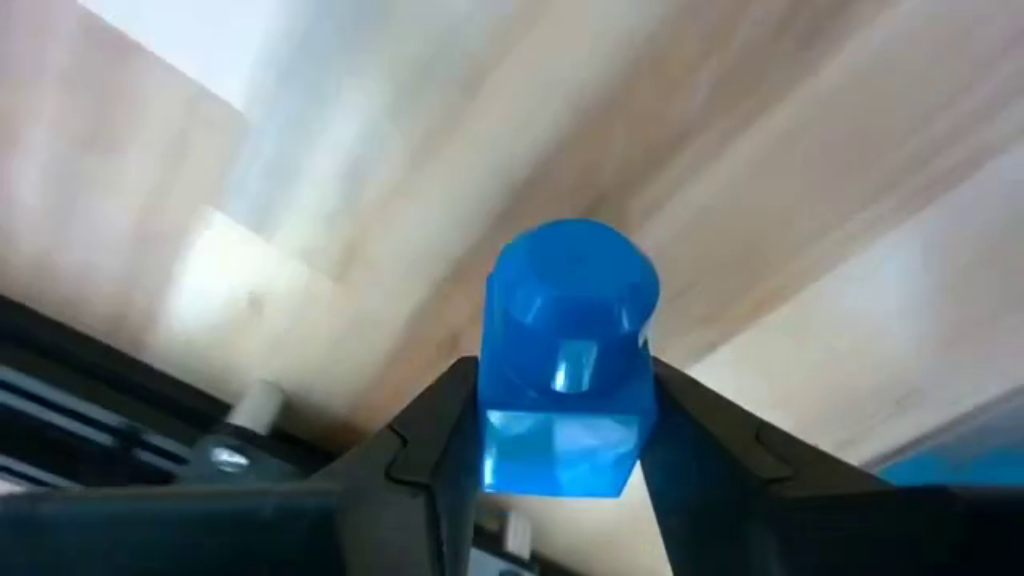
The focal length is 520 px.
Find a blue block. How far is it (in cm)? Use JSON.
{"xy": [567, 405], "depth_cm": 8.6}
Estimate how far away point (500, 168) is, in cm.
11.7
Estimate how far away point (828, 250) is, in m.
0.121
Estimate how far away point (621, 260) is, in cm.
8.3
